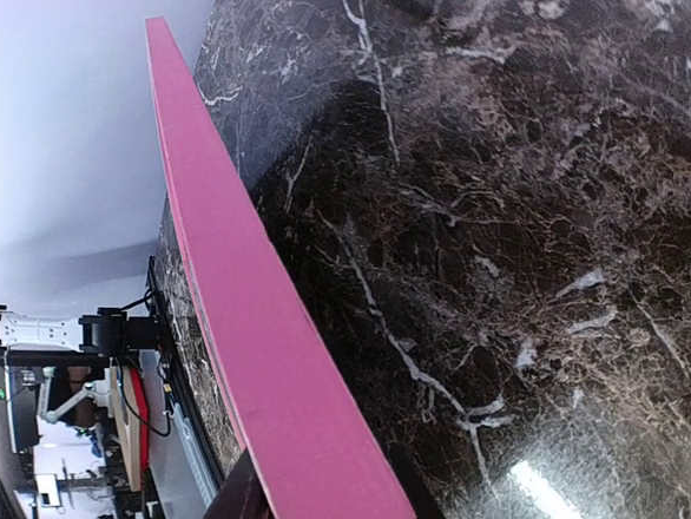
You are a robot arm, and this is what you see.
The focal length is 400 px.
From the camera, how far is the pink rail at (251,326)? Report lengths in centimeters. 7.8 cm
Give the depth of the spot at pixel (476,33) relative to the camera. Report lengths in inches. 7.4 in
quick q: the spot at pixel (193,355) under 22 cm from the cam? no
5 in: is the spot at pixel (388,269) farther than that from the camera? yes
